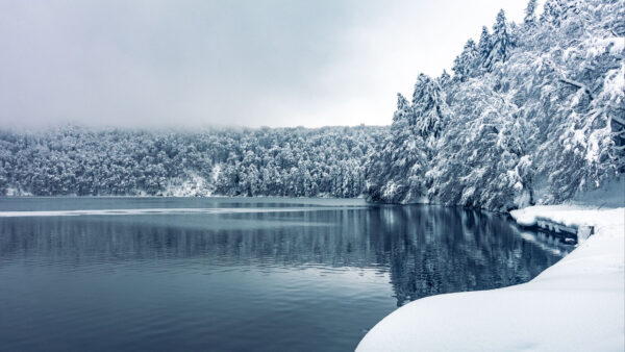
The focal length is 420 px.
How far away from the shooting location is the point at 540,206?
125 feet

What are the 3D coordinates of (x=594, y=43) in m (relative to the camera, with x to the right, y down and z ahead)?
(19.00, -8.96, 28.56)

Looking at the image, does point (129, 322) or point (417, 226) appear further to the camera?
point (417, 226)

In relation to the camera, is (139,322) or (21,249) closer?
(139,322)

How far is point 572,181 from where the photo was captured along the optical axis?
102 feet

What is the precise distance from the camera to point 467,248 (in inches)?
1038

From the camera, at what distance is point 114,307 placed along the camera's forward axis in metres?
14.4

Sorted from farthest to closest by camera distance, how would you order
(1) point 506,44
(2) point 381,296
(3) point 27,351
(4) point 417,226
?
(1) point 506,44
(4) point 417,226
(2) point 381,296
(3) point 27,351

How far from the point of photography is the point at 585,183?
3044 centimetres

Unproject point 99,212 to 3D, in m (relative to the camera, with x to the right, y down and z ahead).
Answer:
(-32.63, 5.67, 64.88)

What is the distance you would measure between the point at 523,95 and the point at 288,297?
1674 inches

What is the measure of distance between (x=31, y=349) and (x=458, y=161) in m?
56.1

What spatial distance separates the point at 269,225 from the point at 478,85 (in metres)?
32.4

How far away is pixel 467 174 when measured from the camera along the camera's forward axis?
59.0 metres

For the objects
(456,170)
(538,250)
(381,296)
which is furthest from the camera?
(456,170)

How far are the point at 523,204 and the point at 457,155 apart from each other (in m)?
12.6

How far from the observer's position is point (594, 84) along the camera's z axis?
33.1 m

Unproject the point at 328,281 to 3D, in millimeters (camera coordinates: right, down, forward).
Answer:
(690, 4521, 18109)

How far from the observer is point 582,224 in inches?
889

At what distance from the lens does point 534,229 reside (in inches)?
1414

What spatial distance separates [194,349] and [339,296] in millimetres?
6492

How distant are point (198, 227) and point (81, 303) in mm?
26763

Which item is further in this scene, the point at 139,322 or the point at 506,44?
the point at 506,44
